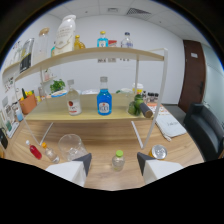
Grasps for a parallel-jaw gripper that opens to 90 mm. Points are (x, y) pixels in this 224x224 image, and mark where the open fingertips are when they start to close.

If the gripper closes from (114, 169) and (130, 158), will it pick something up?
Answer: No

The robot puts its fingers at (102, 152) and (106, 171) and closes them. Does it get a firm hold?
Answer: No

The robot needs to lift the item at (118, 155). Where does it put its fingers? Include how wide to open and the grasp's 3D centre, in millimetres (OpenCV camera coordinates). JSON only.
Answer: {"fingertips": [[110, 164], [126, 154]], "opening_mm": 55, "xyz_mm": [19, 128, 212]}

